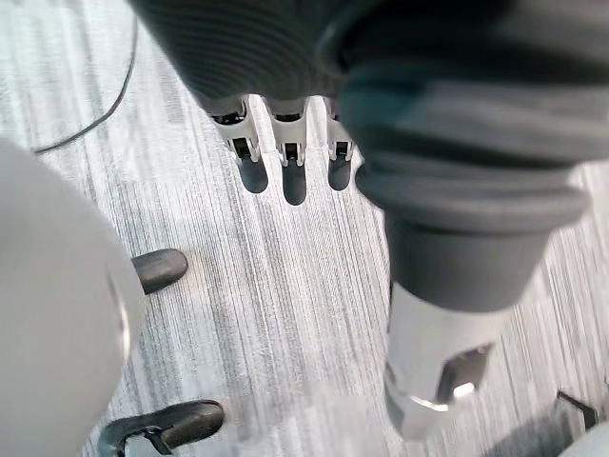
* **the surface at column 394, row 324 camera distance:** 7.4 centimeters
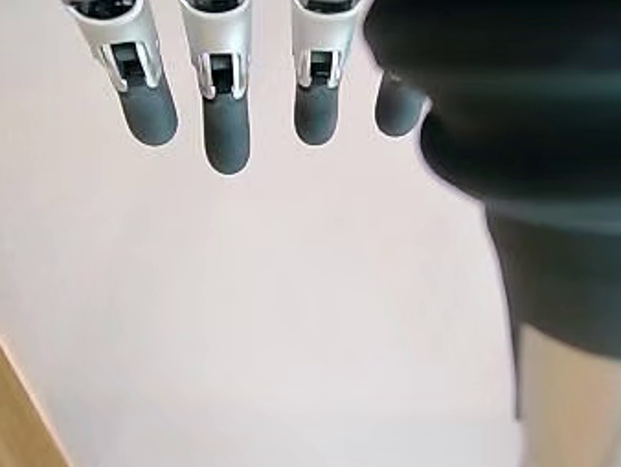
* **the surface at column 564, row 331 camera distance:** 6.2 centimeters
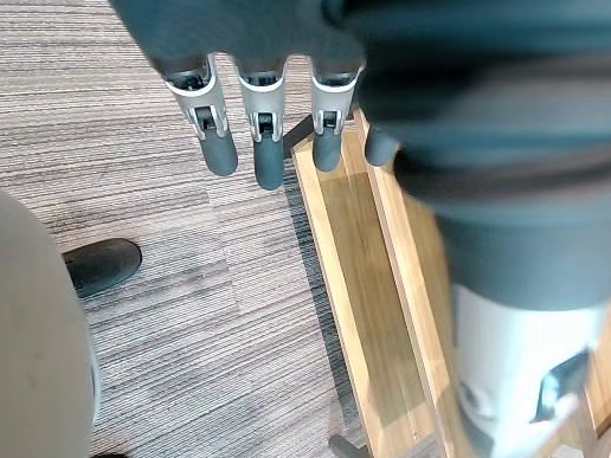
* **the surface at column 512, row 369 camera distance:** 6.9 centimeters
